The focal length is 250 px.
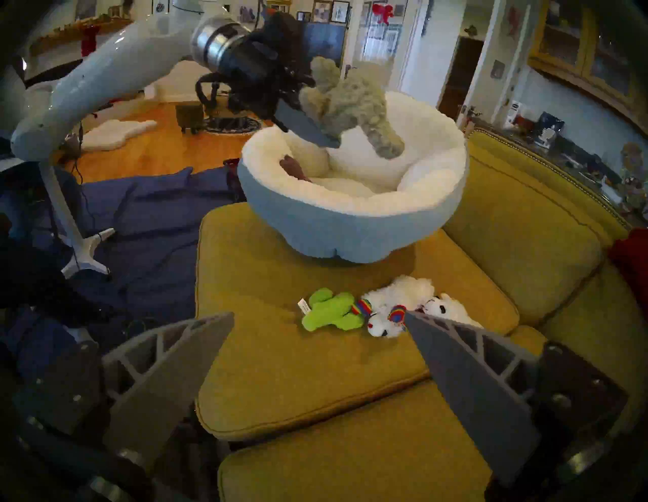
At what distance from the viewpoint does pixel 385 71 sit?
2.894 m

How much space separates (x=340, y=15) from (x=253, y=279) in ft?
16.228

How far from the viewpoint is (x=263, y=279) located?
488 millimetres

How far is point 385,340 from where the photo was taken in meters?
0.429

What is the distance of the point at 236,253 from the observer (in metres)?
0.539

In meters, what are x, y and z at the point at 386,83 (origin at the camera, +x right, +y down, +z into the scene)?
(0.857, -2.124, 2.943)

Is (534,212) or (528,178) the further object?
(528,178)

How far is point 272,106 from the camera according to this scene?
0.284 m

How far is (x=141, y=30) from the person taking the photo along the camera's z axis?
0.788ft

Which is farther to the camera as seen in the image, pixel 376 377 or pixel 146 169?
pixel 146 169

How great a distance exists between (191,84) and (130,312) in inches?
173.78

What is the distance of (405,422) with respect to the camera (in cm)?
32.9

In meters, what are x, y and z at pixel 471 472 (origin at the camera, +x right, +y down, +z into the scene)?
(0.214, 0.314, 0.267)

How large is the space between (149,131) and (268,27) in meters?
3.556

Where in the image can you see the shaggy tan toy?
(347, 102)

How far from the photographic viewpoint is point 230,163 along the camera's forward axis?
1707mm

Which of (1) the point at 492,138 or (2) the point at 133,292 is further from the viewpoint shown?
(2) the point at 133,292

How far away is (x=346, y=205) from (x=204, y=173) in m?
2.048
